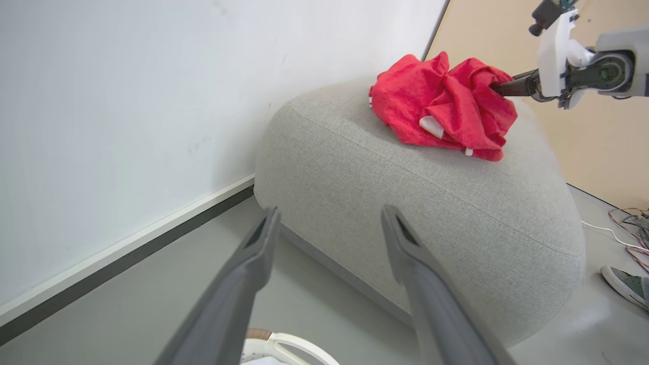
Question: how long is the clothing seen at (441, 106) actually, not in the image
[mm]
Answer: 223

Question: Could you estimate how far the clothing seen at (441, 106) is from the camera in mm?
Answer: 357

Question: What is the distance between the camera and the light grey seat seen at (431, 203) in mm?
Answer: 342

